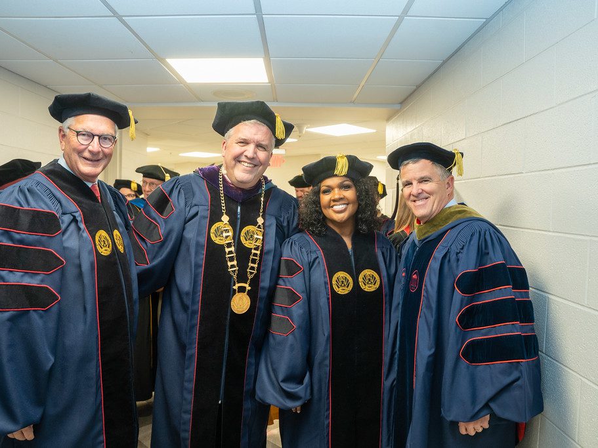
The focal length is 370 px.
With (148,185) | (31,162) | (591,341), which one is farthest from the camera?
(148,185)

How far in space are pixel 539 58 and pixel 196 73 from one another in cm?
249

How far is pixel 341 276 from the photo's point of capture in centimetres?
166

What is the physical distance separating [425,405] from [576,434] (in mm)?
520

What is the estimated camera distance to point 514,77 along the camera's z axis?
1788 millimetres

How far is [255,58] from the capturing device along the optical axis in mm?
2755

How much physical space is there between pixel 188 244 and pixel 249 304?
14.7 inches

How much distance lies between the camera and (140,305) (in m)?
2.80

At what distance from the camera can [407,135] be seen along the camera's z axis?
3.66 metres

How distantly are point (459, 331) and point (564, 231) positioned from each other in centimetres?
56

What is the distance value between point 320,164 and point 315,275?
0.53 meters

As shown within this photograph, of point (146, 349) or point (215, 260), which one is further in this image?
point (146, 349)

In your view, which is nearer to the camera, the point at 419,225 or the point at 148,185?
the point at 419,225

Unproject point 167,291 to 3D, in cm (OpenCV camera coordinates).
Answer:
(-58, 30, 162)

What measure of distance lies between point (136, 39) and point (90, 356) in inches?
81.5

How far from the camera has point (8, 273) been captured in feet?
3.78

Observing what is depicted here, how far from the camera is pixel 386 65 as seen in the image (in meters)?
2.84

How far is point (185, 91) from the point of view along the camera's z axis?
3.61m

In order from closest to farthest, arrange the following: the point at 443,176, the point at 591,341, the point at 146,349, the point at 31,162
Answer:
the point at 591,341, the point at 443,176, the point at 31,162, the point at 146,349

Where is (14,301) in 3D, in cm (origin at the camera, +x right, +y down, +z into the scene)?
(-89, 24, 114)

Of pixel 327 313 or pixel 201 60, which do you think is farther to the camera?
pixel 201 60

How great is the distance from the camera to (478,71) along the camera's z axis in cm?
217

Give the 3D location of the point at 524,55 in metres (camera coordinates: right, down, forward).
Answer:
(1.03, -0.77, 1.71)
